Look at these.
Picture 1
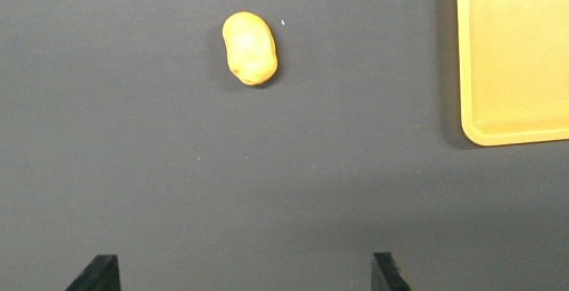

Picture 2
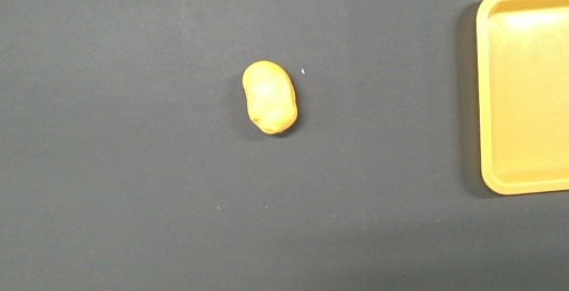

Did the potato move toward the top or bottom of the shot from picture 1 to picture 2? bottom
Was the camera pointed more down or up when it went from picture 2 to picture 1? down
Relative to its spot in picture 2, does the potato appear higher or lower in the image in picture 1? higher
